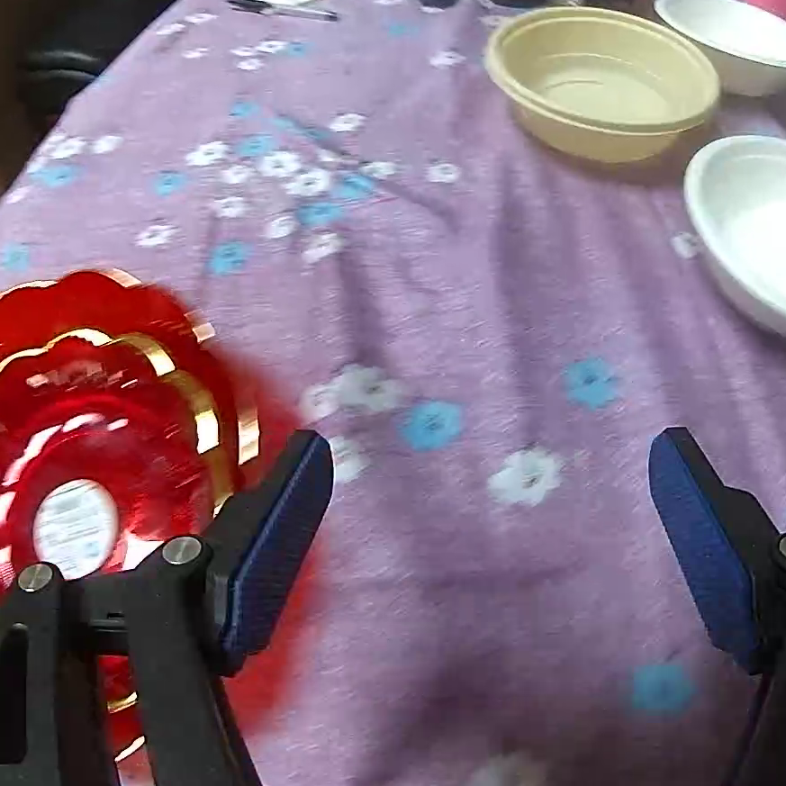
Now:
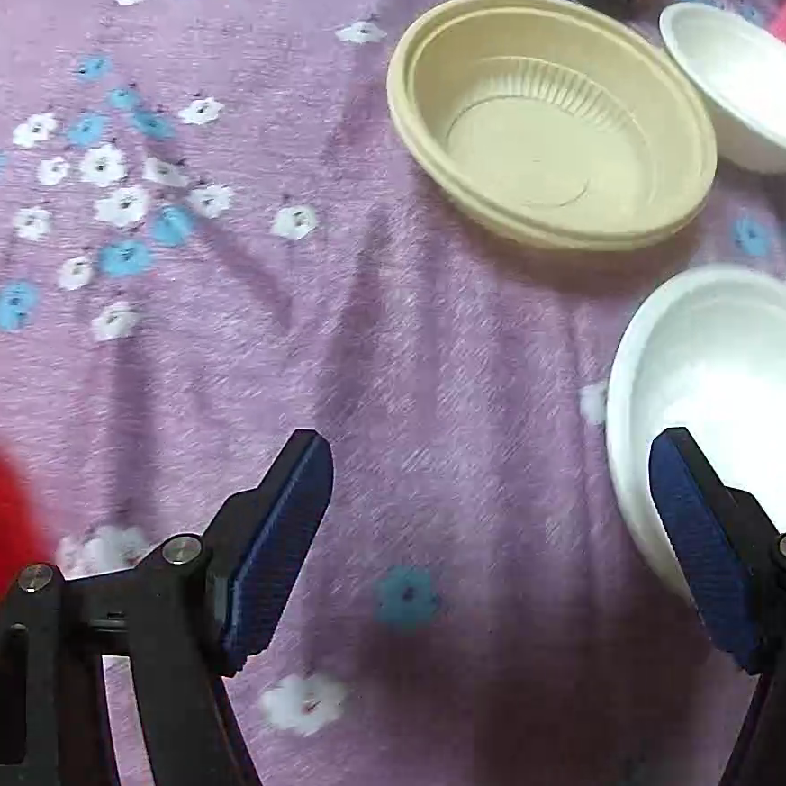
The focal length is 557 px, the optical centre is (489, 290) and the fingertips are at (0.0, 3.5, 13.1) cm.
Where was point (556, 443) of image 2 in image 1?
[665, 268]
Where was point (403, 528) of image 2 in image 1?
[576, 335]
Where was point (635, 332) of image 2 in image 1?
[693, 172]
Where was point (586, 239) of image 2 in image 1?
[642, 130]
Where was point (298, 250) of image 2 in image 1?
[451, 187]
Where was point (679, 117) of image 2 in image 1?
[685, 63]
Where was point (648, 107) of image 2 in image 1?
[664, 65]
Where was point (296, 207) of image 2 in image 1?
[441, 164]
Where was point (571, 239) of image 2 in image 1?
[633, 134]
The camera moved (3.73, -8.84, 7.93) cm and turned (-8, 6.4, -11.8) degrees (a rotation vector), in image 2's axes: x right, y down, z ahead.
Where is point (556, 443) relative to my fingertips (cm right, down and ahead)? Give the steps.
Match in image 1: (665, 268)
Lens distortion: small
Corrected for the turn = (665, 268) rotated by (8, -6.4, 11.8) degrees = (609, 221)
Shift in y = 221 - 443 = -222 px
Pixels from centre = 221 - 290 = -69 px
Depth = (focal length × move down - pixels from centre × move ahead) / shift = (557 × (-8.84) - (-69) × 7.93) / (-222) = (-4923.88 - (-547.17)) / (-222) = -4376.71 / (-222) = 19.7 cm
Right of the camera ≈ 2.5 cm
Down from the camera ≈ 5.6 cm
Offset = (right, down, depth) - fingertips = (2.5, 5.6, 19.7) - (0.0, 3.5, 13.1) = (2.5, 2.1, 6.6) cm
Would closing now pinch that exact spot? no
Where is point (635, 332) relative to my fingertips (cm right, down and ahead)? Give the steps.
Match in image 1: (693, 172)
Lens distortion: small
Corrected for the turn = (693, 172) rotated by (8, -6.4, 11.8) degrees = (658, 133)
Shift in y = 133 - 332 = -199 px
Pixels from centre = 133 - 290 = -157 px
Depth = (focal length × move down - pixels from centre × move ahead) / shift = (557 × (-8.84) - (-157) × 7.93) / (-199) = (-4923.88 - (-1245.01)) / (-199) = -3678.87 / (-199) = 18.5 cm
Right of the camera = (x - centre x) × depth / focal length = (635 - 489) × 18.5 / 557 = 4.8 cm
Down from the camera = (y - centre y) × depth / focal length = (332 - 290) × 18.5 / 557 = 1.4 cm
Offset = (right, down, depth) - fingertips = (4.8, 1.4, 18.5) - (0.0, 3.5, 13.1) = (4.8, -2.1, 5.4) cm
Would closing now pinch that exact spot? no
